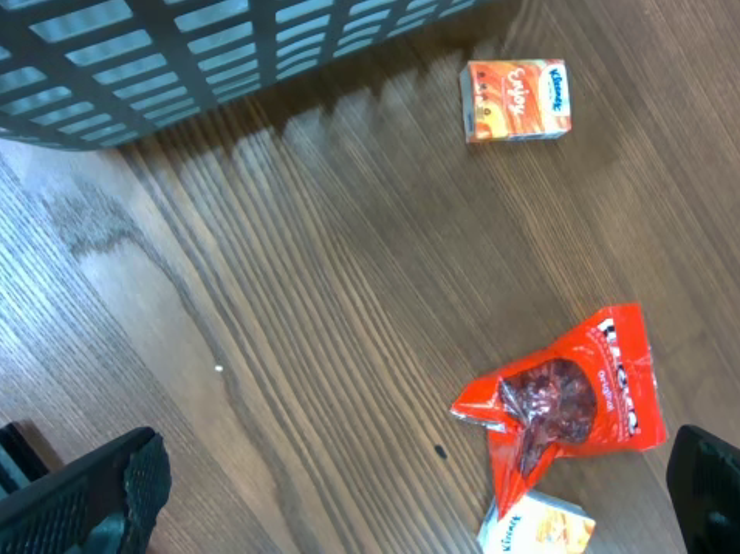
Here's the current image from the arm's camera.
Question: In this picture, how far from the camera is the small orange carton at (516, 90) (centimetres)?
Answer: Approx. 34.9 cm

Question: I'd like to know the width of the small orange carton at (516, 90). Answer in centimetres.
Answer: Approx. 5.4 cm

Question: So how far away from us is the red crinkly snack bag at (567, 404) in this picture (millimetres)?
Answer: Approx. 343 mm

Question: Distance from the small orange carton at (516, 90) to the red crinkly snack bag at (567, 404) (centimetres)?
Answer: Approx. 22.0 cm

